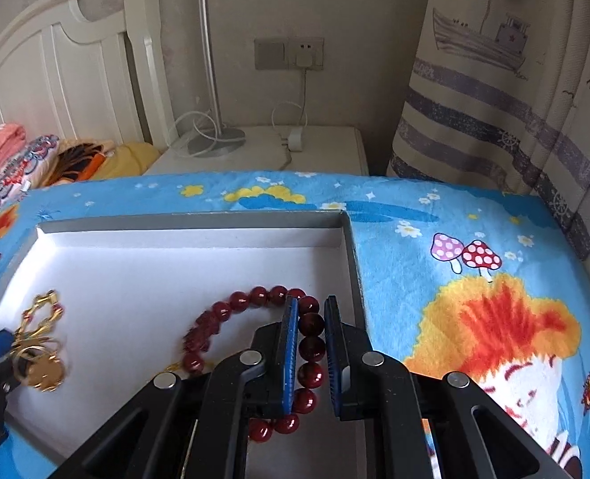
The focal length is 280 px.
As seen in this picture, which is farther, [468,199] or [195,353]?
[468,199]

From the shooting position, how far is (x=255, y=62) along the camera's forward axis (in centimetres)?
59.4

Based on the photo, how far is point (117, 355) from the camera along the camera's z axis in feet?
0.43

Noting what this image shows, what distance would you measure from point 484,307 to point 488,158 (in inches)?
12.94

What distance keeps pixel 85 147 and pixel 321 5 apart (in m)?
0.77

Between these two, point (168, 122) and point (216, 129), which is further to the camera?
point (168, 122)

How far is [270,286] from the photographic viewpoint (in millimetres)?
164

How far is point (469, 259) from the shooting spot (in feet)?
0.57

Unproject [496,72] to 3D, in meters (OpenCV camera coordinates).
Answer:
(0.290, -0.247, 0.265)

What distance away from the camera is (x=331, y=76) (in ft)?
1.98

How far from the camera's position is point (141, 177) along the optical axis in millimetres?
267

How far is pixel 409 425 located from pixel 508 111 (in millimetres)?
455

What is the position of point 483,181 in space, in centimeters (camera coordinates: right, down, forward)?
(31.1, -9.7, 37.2)

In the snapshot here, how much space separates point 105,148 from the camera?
0.66 metres

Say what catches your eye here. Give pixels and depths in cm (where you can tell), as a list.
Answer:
- dark red bead bracelet (311, 348)
- bedspread (441, 256): 17.7 cm
- nightstand (262, 154): 58.8 cm
- curtain (508, 100): 28.2 cm
- white-lined tray (191, 220): 17.6 cm

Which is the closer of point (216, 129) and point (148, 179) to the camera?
point (148, 179)

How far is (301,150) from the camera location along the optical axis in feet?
1.92

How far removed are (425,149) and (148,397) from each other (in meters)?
0.46
